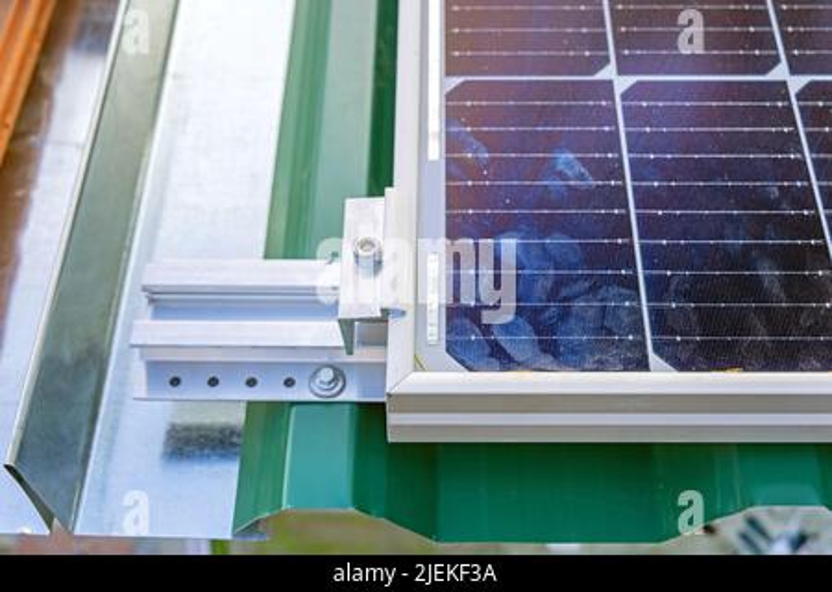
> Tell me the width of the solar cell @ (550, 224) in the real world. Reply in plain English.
roughly 8.3 centimetres
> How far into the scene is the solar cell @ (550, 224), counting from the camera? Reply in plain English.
Roughly 61.1 centimetres.
